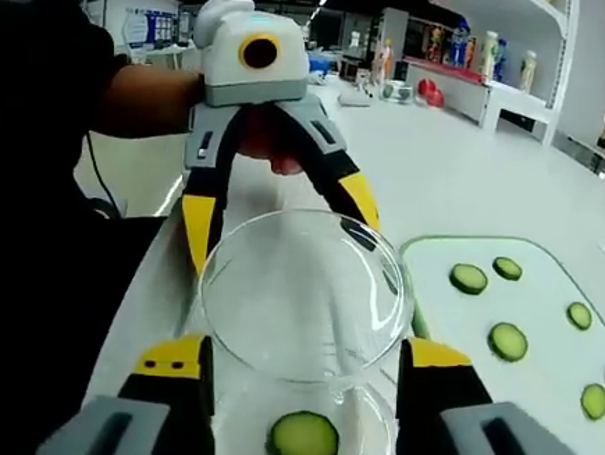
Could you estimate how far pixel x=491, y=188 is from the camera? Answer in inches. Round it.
15 in.
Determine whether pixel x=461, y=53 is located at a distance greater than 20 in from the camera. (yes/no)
Yes.
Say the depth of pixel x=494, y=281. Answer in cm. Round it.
21 cm.
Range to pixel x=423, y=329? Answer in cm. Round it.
17 cm, roughly.
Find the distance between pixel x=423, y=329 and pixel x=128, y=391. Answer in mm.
Best guess: 170 mm.
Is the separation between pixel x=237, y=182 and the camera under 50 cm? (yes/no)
Yes.
